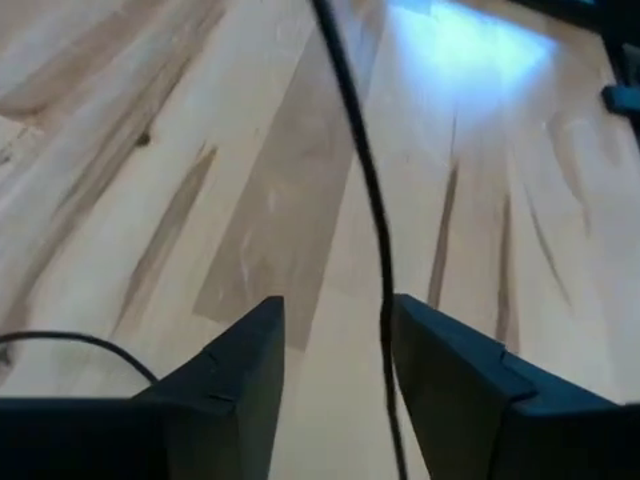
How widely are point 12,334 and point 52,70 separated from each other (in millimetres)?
134

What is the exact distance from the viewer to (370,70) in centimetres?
27.2

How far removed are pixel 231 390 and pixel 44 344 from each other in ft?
0.348

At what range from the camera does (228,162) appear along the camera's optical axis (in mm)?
197

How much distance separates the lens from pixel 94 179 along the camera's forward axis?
0.171 m

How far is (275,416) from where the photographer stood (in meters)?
0.088

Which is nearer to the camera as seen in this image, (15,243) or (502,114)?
(15,243)

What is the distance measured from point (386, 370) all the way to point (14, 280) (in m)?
0.136

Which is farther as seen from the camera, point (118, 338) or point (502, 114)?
point (502, 114)

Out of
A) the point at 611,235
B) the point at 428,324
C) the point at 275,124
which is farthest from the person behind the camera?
the point at 611,235

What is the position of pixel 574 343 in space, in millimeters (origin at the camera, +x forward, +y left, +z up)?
(197, -111, -46)

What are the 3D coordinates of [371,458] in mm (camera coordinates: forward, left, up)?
(144, -17, -73)

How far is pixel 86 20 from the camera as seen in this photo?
22.3cm

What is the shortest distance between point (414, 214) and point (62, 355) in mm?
159

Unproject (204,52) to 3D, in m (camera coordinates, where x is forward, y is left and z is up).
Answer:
(0.236, 0.065, 0.104)

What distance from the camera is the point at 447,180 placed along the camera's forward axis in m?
0.234

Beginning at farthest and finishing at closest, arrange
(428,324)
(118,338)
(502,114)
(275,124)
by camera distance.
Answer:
(502,114) → (275,124) → (118,338) → (428,324)

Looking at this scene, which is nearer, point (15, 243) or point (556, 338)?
point (15, 243)

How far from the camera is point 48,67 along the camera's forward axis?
0.649 feet

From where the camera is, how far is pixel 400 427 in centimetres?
15.3

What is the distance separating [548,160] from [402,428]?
198 mm

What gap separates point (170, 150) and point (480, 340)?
0.526 ft

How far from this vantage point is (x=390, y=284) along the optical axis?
0.186 meters
